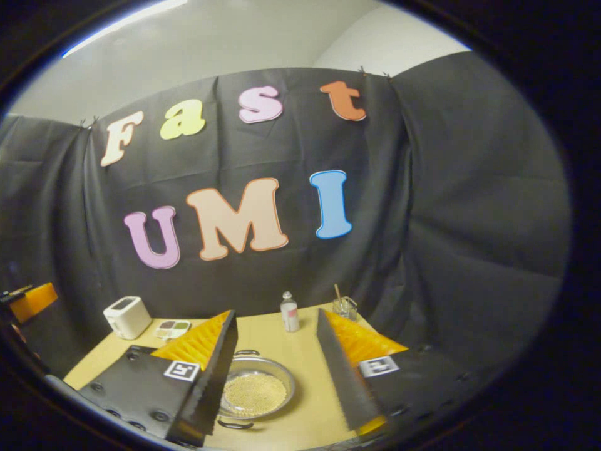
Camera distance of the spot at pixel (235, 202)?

The depth is 76.6 centimetres.

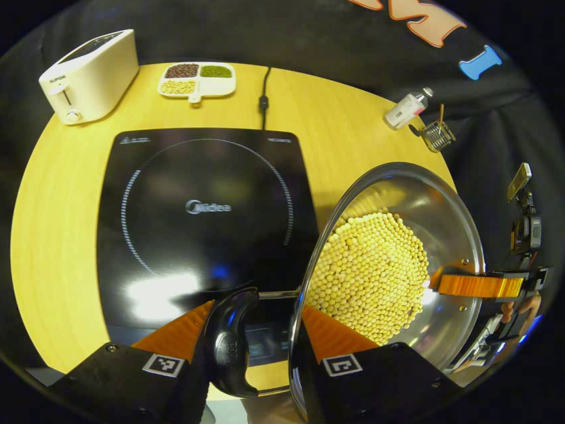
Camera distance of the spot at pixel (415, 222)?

The depth is 21.6 centimetres.

